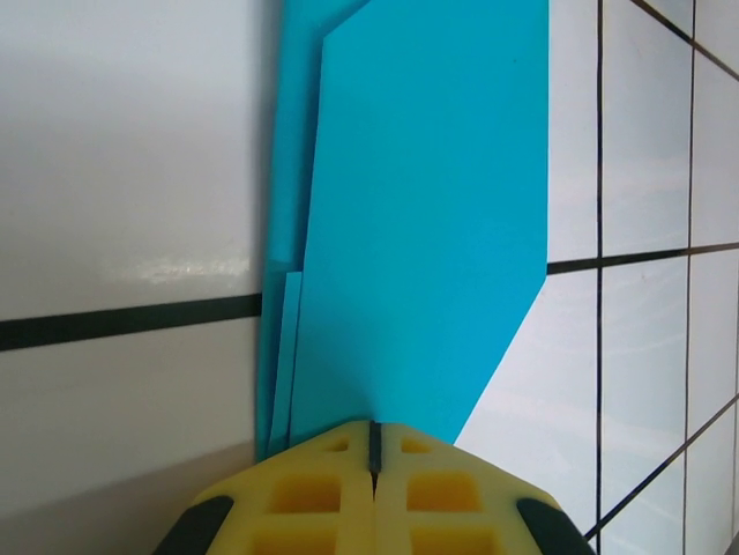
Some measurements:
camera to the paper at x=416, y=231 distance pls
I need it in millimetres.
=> 102 mm.
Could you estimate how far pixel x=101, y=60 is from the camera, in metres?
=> 0.064 m.
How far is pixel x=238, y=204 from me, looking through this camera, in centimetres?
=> 7.7 cm.
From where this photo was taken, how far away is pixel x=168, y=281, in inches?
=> 2.8 in.
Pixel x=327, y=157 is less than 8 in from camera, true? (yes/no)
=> Yes.
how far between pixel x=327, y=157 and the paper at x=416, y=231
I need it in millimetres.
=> 27 mm.
